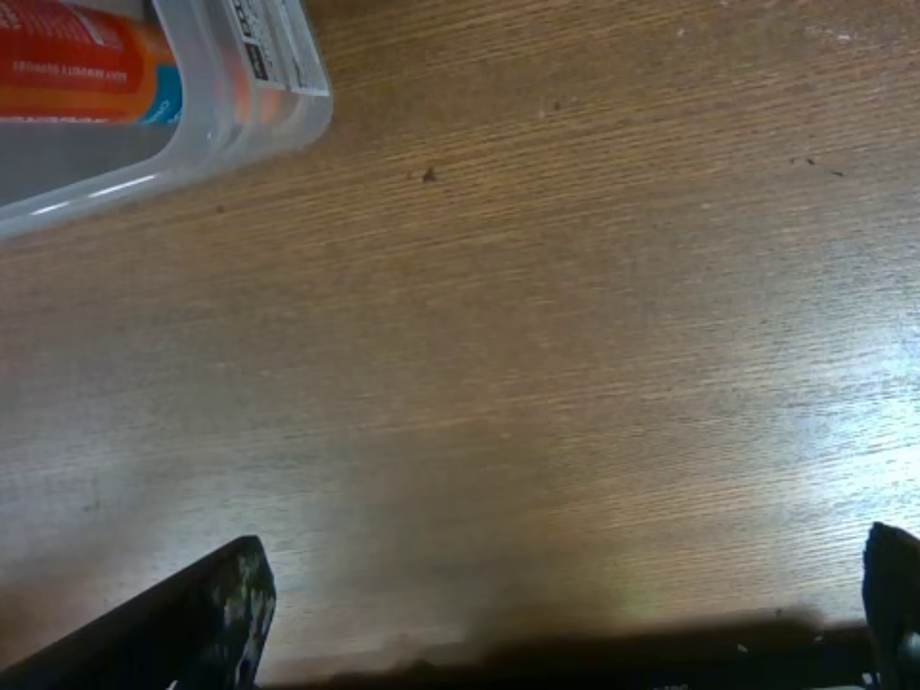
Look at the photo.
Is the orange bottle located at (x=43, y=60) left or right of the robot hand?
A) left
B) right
A

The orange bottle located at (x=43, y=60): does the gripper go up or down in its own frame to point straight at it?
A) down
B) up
B

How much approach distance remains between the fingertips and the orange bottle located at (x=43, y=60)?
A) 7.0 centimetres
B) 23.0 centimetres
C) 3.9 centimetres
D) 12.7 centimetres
A

